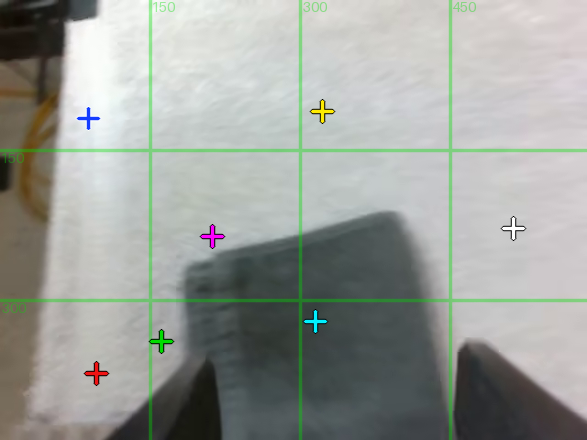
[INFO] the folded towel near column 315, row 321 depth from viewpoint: 29.8 centimeters
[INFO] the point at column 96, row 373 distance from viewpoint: 32.3 centimeters
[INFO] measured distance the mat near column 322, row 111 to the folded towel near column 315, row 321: 13.1 centimeters
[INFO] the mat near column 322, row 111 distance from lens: 34.6 centimeters
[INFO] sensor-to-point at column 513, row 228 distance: 32.5 centimeters
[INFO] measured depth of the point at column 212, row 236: 33.8 centimeters
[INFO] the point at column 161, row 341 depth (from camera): 32.7 centimeters
